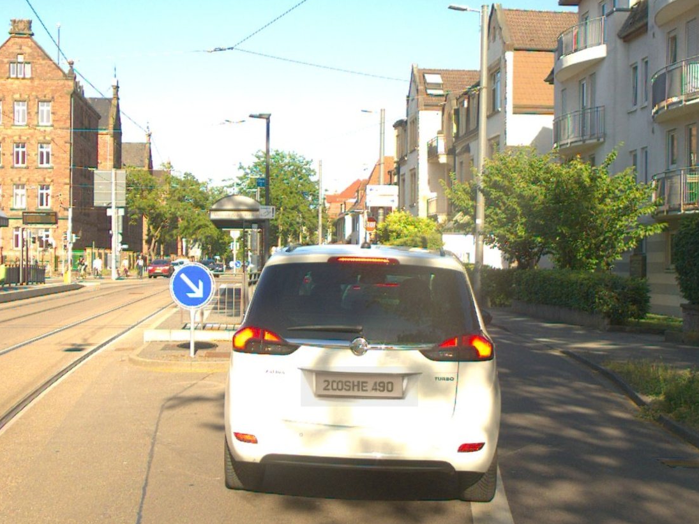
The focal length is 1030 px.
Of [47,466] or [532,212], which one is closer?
[47,466]

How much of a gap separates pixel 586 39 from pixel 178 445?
3505cm

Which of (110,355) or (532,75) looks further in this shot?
(532,75)

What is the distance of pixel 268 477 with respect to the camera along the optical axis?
6.26m

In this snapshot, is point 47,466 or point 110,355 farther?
point 110,355

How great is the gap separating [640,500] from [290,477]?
2.47 metres

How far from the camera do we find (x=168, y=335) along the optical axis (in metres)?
17.5

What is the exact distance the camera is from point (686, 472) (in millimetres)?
8011

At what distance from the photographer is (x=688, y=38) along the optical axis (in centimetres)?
2931

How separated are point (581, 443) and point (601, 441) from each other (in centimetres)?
32

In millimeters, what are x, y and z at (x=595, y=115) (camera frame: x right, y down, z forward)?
(8645, -4917, 36598)

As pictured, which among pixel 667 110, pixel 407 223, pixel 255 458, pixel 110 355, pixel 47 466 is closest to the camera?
pixel 255 458

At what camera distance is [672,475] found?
7.96 m

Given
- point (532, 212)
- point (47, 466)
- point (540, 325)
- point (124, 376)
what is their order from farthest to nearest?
point (532, 212), point (540, 325), point (124, 376), point (47, 466)

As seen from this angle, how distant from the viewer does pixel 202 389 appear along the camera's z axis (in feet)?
40.1

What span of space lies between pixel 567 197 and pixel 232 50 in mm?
11752

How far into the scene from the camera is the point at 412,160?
230ft

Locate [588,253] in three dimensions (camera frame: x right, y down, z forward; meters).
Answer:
(6.81, -0.22, 29.63)

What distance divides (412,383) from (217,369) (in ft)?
28.6

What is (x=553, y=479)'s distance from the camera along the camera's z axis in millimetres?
7621

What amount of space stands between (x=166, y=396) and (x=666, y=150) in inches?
894

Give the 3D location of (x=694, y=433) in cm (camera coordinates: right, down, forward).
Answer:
(326, 155, 986)

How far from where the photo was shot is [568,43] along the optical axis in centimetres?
3779
